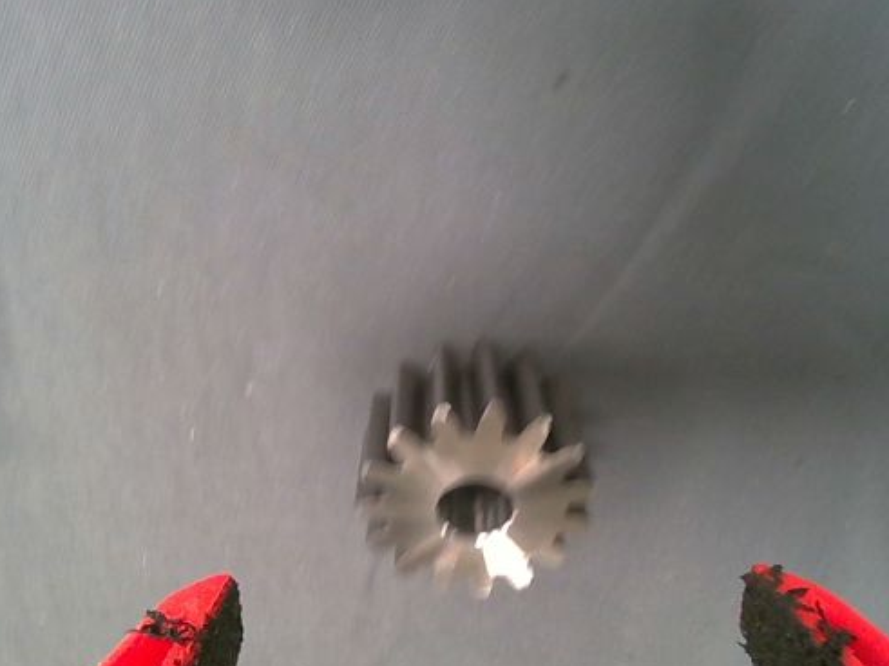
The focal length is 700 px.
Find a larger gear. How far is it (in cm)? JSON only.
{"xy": [475, 473], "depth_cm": 14.1}
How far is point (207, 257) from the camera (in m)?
0.15
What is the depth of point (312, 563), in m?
0.19
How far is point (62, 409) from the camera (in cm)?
16.7
